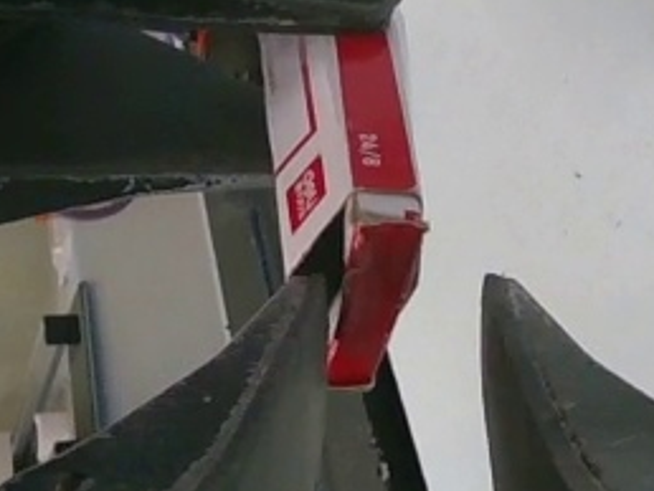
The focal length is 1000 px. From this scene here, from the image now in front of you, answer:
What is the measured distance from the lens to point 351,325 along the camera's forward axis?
0.504ft

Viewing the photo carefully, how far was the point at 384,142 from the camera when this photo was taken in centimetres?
15.5

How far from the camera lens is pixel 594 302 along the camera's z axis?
0.27m

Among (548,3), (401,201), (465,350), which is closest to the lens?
(401,201)

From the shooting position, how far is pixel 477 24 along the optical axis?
0.32 meters

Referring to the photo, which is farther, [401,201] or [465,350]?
[465,350]

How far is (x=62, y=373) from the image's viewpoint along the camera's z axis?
938mm

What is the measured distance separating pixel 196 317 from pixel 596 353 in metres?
0.35

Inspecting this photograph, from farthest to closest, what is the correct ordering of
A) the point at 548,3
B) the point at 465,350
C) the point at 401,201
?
the point at 465,350
the point at 548,3
the point at 401,201

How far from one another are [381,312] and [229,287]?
38.2 centimetres

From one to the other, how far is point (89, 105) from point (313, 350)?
99mm

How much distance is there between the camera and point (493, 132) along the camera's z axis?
0.32 m

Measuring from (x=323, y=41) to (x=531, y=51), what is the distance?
0.451 ft

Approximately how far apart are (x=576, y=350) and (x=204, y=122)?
0.12m

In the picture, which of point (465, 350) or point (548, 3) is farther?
point (465, 350)

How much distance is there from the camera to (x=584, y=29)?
274mm

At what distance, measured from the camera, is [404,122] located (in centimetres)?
16.0

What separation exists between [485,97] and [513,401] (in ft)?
0.76

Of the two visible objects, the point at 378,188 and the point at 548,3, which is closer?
the point at 378,188

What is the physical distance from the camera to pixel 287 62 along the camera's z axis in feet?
0.60

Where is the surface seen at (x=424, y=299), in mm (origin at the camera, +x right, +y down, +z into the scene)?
(35, 19, 356)

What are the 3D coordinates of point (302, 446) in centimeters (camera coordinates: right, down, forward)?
(-0.2, 2.1, 10.5)

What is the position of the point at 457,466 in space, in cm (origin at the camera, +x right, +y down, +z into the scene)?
(4.4, 7.4, 33.5)
